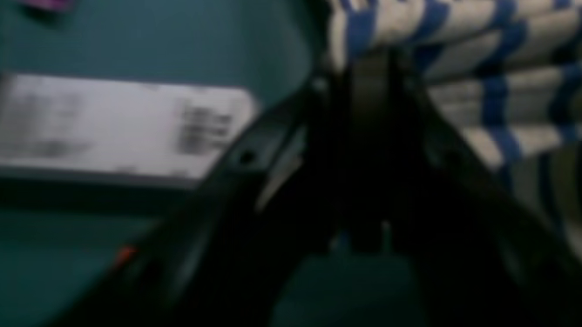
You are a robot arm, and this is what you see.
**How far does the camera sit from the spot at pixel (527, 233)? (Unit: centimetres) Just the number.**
6.4

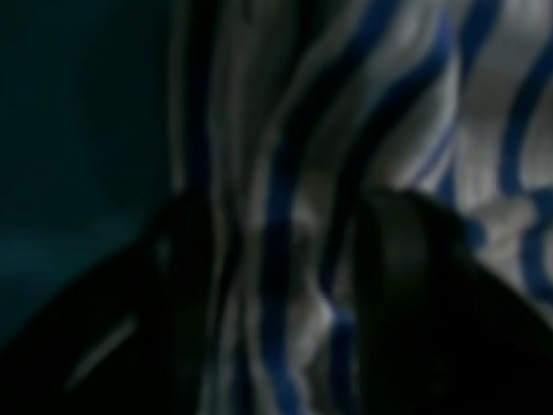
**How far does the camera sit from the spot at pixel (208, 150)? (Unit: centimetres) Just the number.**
13.5

